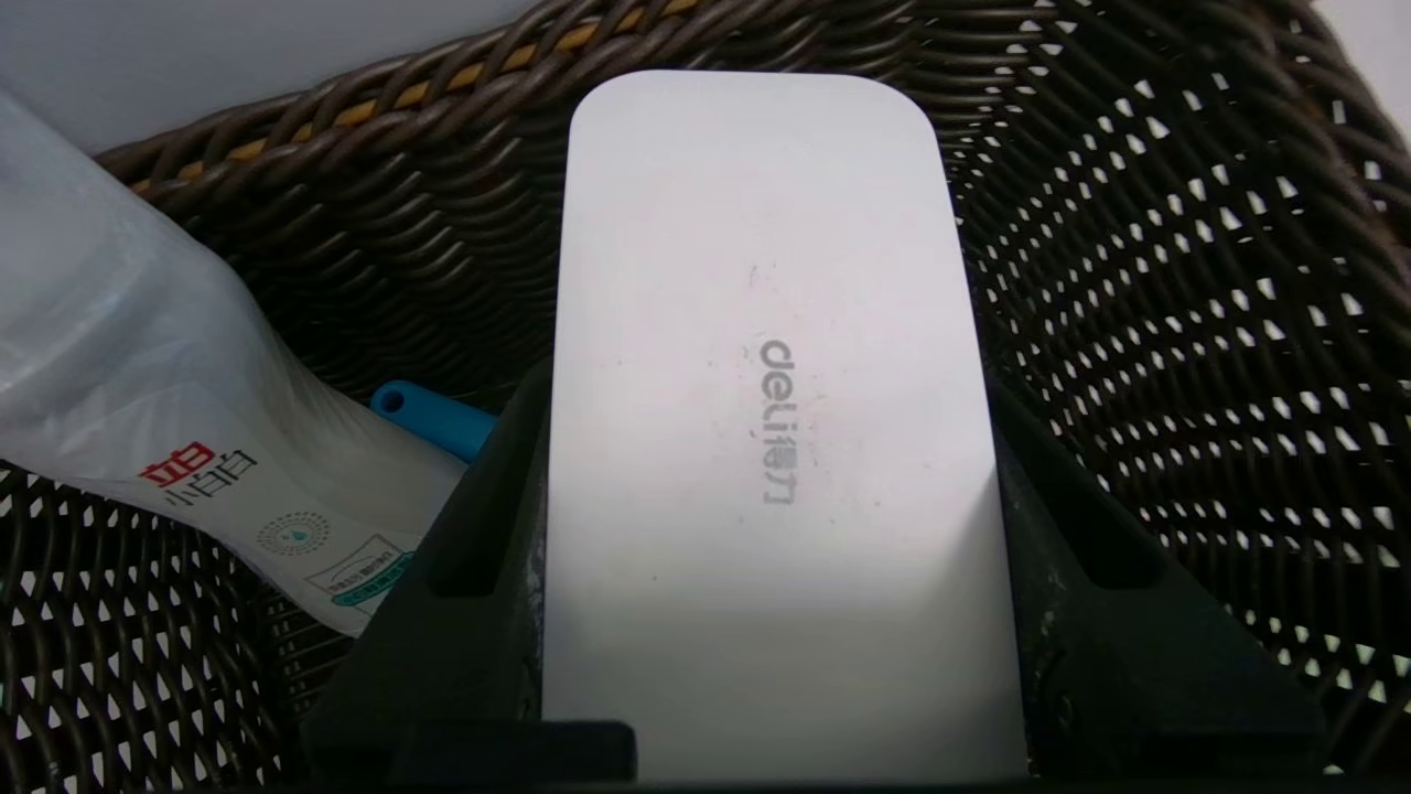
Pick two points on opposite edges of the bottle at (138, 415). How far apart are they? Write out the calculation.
Actual size ~ 4.0 cm
Edges: (83, 488), (241, 282)
Apparent size = sqrt((241 - 83)**2 + (488 - 282)**2) = 260 px
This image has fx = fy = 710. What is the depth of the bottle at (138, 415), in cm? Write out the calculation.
Depth = focal length * actual size / apparent size = 710 * 4.0 / 260 = 10.9 cm
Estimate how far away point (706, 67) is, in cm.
13.8
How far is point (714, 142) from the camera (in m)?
0.119
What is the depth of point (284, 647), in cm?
20.2
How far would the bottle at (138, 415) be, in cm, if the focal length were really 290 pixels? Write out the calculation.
Depth = focal length * actual size / apparent size = 290 * 4.0 / 260 = 4.5 cm
